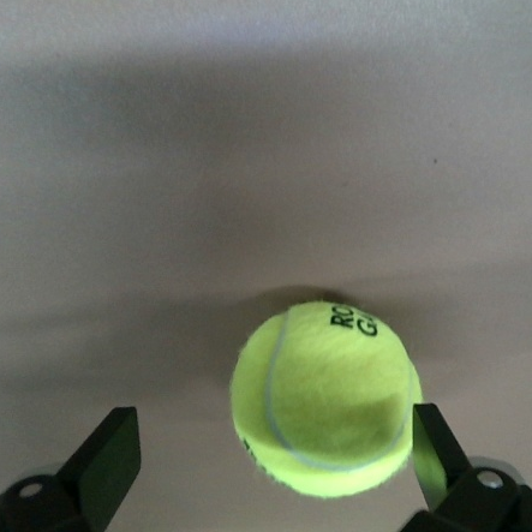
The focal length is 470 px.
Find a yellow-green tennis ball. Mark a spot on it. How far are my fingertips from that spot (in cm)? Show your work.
Where the fingertips would meet: pixel (276, 414), depth ≈ 16.4 cm
Yellow-green tennis ball: pixel (326, 388), depth ≈ 14.7 cm
Ahead = object depth - fingertip depth = 14.7 - 16.4 = -1.7 cm
Right of the fingertips ≈ 1.7 cm
Down from the fingertips ≈ -1.4 cm
Distance = √(ahead² + right² + down²) = √((-1.7)² + 1.7² + (-1.4)²) = 2.8 cm
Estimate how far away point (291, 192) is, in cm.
17.3
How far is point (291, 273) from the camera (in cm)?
18.7
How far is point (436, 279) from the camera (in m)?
0.188
